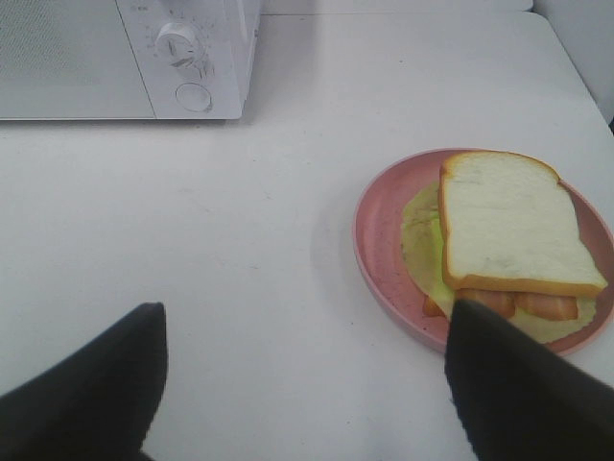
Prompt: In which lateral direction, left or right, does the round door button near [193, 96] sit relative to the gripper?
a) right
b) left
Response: b

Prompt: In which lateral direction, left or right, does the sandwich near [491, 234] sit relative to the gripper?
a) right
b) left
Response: a

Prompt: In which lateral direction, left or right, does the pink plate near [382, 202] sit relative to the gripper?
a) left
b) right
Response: b

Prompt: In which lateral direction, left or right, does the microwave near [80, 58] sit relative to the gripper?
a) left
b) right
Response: a

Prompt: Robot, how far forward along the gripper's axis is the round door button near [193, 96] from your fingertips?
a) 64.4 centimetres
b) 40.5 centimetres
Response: b

